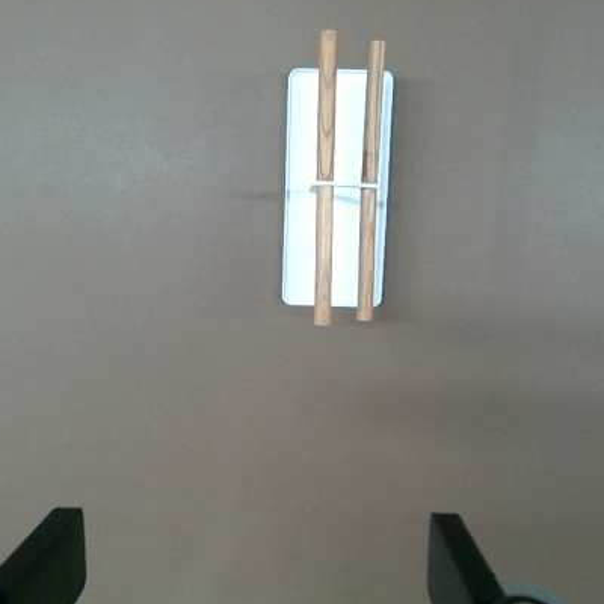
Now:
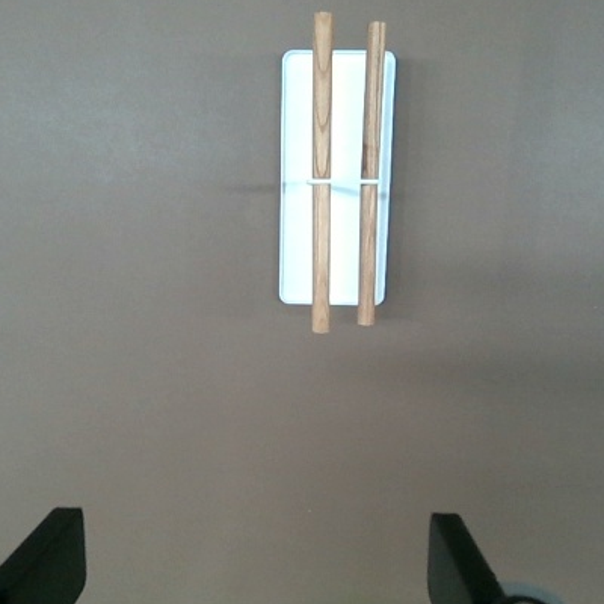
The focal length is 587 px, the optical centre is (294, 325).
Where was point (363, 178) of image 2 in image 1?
[363, 183]
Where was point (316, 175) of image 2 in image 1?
[320, 178]
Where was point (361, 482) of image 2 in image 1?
[358, 481]
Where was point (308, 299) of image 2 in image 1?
[310, 299]
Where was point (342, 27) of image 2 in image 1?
[345, 46]
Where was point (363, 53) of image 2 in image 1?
[363, 72]
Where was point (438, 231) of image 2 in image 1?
[433, 238]
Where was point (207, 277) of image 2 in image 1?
[214, 279]
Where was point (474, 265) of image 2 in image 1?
[467, 270]
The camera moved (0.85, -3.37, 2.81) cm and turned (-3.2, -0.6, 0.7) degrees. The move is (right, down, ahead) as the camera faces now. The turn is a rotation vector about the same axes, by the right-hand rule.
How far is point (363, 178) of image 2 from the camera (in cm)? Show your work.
In image 1: (363, 183)
Lens distortion: small
Without the rotation = (363, 183) rotated by (3.2, 0.6, -0.7) degrees = (368, 147)
Parallax in y = 147 - 178 = -31 px
Pixels from centre = 147 - 325 = -178 px
Depth = (focal length * move down - pixels from centre * move ahead) / parallax = (587 * (-3.37) - (-178) * 2.81) / (-31) = (-1978.19 - (-500.18)) / (-31) = -1478.01 / (-31) = 47.7 cm
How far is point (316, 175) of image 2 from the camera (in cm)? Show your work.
In image 1: (320, 178)
Lens distortion: small
Without the rotation = (320, 178) rotated by (3.2, 0.6, -0.7) degrees = (325, 142)
Parallax in y = 142 - 175 = -33 px
Pixels from centre = 142 - 325 = -183 px
Depth = (focal length * move down - pixels from centre * move ahead) / parallax = (587 * (-3.37) - (-183) * 2.81) / (-33) = (-1978.19 - (-514.23)) / (-33) = -1463.96 / (-33) = 44.4 cm
